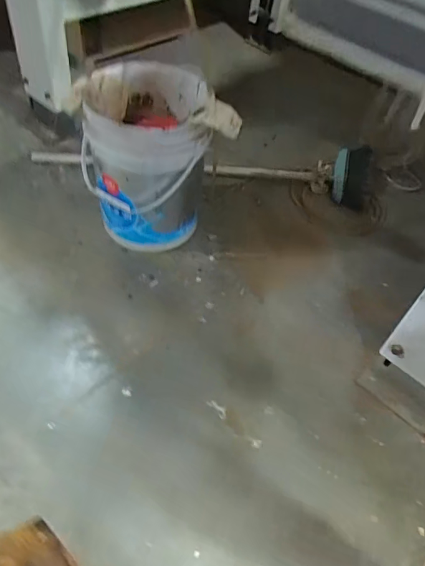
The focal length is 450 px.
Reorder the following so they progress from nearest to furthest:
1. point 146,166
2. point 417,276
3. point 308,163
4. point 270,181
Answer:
point 146,166 → point 417,276 → point 270,181 → point 308,163

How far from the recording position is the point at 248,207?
141.3cm

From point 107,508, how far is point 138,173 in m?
0.679

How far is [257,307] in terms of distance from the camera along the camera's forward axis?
110.1cm

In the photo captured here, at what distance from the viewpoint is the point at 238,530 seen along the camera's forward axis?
0.770m

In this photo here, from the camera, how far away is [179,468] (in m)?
0.823

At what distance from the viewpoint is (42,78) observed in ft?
4.397

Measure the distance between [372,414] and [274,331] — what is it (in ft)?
0.924

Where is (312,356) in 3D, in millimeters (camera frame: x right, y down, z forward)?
(233, 172, 1046)

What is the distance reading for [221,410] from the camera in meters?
0.909

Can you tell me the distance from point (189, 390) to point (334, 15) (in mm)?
700

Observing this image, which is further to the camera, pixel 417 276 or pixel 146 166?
pixel 417 276

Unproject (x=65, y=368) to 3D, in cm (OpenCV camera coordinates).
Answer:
(-30.4, 17.7, 92.9)

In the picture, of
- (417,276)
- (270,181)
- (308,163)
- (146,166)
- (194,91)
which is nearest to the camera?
(146,166)

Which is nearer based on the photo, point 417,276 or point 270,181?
point 417,276

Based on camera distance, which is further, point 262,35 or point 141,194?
point 262,35

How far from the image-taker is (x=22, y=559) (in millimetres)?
550

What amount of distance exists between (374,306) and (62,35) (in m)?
1.134

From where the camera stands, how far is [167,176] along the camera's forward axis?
103.4cm

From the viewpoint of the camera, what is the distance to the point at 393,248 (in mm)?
1307

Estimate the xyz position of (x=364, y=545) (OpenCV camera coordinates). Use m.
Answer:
(0.261, 0.452, 0.773)

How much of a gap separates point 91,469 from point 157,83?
2.926 ft

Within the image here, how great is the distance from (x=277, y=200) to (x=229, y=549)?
986 mm
